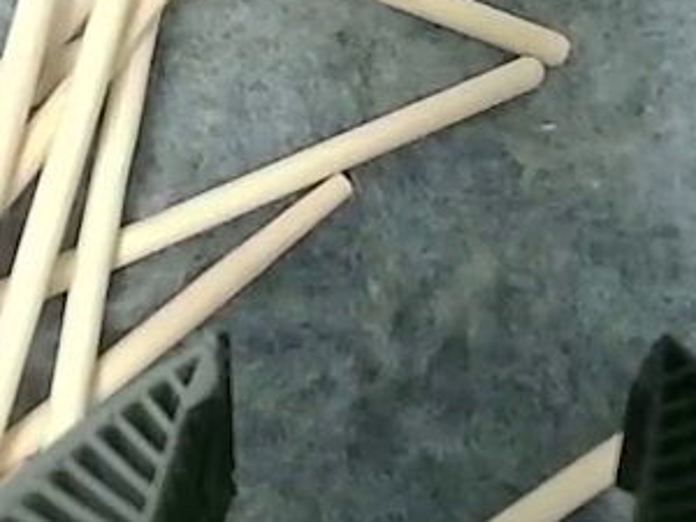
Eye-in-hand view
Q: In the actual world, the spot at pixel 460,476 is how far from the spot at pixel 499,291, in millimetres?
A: 26 millimetres.
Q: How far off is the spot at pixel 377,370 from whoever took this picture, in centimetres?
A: 14.4 centimetres.
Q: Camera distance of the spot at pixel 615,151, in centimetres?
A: 15.1 centimetres.
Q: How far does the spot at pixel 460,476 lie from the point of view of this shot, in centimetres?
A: 14.4 centimetres.
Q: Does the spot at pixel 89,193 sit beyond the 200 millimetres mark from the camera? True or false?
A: False.
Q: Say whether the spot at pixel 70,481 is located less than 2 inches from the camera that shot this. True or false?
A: False.
